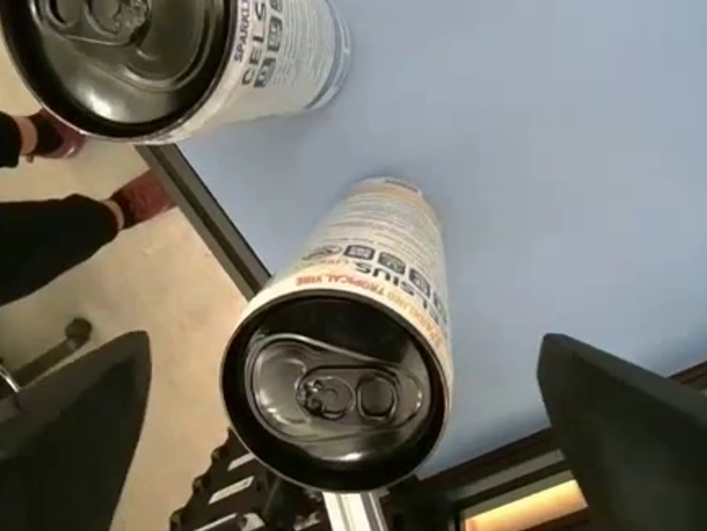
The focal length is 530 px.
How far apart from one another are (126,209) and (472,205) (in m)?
0.992

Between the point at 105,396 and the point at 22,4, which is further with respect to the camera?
the point at 22,4

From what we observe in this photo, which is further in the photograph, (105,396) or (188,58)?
(188,58)

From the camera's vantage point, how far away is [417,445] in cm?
11.5

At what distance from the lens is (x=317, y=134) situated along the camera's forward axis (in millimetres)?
240

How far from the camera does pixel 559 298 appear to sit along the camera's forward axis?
24.3 centimetres

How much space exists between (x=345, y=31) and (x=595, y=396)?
0.178m

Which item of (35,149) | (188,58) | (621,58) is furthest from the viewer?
(35,149)

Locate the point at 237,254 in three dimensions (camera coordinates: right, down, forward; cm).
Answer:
(-5.8, -0.6, 25.9)

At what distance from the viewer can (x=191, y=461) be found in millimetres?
1290

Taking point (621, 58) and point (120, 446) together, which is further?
point (621, 58)

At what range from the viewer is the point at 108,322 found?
3.967 feet

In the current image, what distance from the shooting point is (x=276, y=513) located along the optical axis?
0.316 meters

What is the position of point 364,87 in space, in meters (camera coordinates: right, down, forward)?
(0.004, -0.077, 0.232)

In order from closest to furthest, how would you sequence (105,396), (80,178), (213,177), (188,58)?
(105,396)
(188,58)
(213,177)
(80,178)

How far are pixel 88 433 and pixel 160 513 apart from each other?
4.959ft

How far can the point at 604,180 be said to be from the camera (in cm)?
22.7

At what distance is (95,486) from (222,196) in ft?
0.623

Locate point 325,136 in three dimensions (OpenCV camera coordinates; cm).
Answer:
(-1.3, -5.8, 23.9)

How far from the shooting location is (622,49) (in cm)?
21.3

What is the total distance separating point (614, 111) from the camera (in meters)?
0.220

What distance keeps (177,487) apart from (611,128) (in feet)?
4.549

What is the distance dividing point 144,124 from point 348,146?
0.142 m
